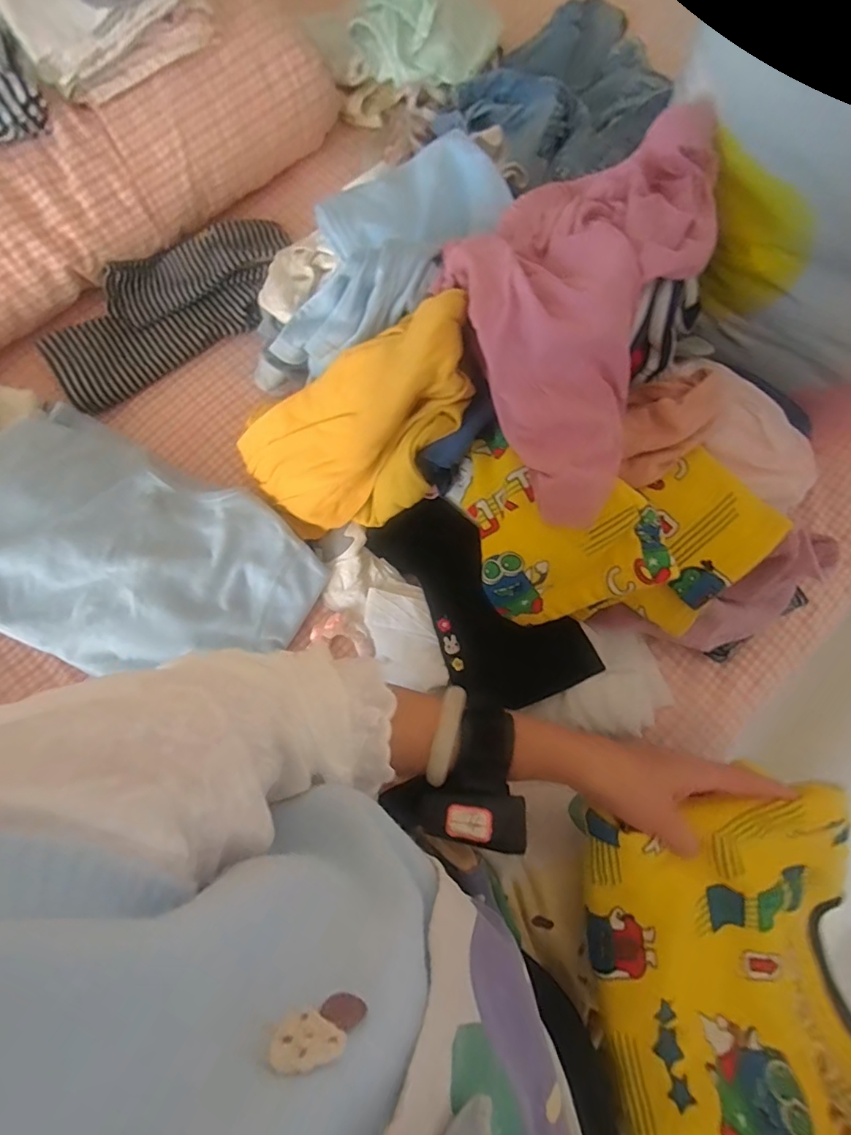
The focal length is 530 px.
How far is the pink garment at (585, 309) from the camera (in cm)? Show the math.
Endpoints: (710, 105), (538, 511)
True size ≈ 34.3 cm
Apparent size = √((710 − 538)² + (511 − 105)²) = 441 px
Depth = focal length × true size ÷ apparent size = 530 × 34.3 ÷ 441 = 41.2 cm
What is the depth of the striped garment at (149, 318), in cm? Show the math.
Endpoints: (50, 370), (287, 236)
True size ≈ 32.9 cm
Apparent size = √((287 − 50)² + (370 − 236)²) = 272 px
Depth = focal length × true size ÷ apparent size = 530 × 32.9 ÷ 272 = 64.1 cm
